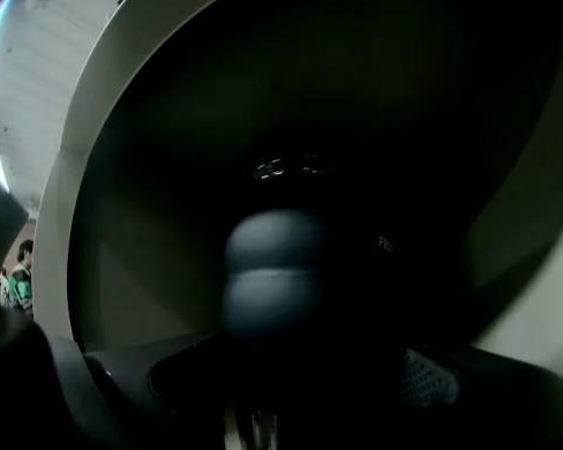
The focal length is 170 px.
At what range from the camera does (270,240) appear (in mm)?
83

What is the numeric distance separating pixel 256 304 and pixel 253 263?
0.020 meters

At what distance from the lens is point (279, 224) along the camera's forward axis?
8.2cm

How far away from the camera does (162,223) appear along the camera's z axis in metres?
0.124

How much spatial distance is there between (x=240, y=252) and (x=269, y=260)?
0.018m

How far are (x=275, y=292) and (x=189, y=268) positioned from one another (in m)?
0.090

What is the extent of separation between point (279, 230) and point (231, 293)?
4.5 cm

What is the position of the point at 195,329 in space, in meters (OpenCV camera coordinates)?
(-0.070, 0.080, 0.120)

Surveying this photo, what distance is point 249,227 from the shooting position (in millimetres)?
90

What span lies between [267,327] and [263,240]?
0.041 meters

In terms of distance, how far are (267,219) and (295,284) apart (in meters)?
0.034

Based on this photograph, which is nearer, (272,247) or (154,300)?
(272,247)

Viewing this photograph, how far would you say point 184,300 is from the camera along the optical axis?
4.79 inches

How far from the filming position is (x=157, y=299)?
4.24 inches

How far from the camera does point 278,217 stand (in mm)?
84

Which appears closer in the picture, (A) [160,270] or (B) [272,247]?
(B) [272,247]

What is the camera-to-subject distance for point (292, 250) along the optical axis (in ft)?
0.257

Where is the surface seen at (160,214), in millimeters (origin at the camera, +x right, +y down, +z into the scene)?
(-92, -10, 124)

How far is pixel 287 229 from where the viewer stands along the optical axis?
81 millimetres

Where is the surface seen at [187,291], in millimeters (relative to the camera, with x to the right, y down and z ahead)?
(-75, 50, 126)
